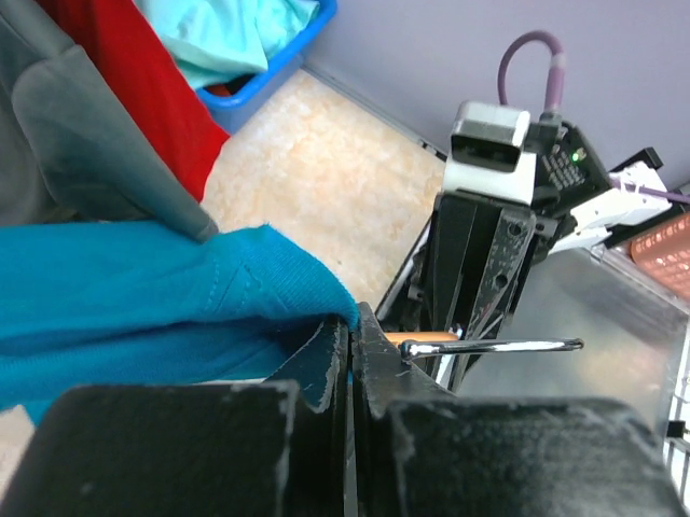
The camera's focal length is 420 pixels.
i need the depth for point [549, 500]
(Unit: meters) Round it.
0.03 meters
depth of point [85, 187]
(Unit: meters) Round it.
0.31 meters
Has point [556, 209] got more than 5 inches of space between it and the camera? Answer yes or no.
yes
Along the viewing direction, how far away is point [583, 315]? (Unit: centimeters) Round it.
73 centimeters
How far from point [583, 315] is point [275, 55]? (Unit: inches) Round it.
26 inches
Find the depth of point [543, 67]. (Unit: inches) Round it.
24 inches
